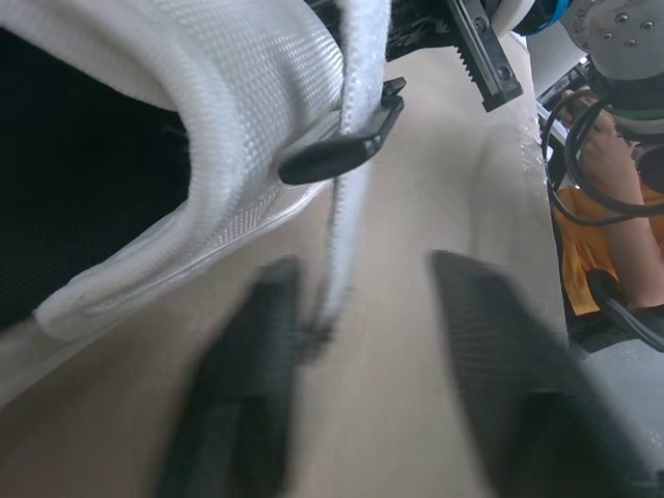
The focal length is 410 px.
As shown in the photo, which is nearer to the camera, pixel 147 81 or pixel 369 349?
pixel 147 81

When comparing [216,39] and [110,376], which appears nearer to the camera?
[216,39]

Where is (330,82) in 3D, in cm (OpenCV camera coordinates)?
(-0.1, -3.4, 8.2)

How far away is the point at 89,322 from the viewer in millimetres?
78

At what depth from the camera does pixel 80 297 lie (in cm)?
6.7

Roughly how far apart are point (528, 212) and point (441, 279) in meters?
0.217

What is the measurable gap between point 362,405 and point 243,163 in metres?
0.084

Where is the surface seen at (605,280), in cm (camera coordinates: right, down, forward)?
(56.9, 6.4, 84.6)

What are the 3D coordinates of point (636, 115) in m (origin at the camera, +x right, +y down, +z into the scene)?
(0.184, -0.082, 0.245)

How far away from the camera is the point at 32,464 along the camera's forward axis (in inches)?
2.96

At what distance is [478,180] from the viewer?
0.255 metres

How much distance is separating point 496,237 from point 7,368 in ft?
0.706

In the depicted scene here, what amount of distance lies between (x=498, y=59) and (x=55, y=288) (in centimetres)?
15.4

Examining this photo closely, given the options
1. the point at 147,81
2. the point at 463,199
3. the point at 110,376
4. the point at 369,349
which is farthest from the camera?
the point at 463,199

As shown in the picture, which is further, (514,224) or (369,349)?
(514,224)

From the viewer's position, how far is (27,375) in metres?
0.079

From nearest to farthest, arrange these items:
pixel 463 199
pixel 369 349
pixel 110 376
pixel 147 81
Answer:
pixel 147 81 → pixel 110 376 → pixel 369 349 → pixel 463 199

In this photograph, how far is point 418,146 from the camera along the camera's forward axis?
23.3 cm

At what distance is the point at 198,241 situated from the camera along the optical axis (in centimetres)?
6.2

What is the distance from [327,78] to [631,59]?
0.226 metres

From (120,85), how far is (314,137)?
0.033 meters

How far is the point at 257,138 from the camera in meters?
0.062

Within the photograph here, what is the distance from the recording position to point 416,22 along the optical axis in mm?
157
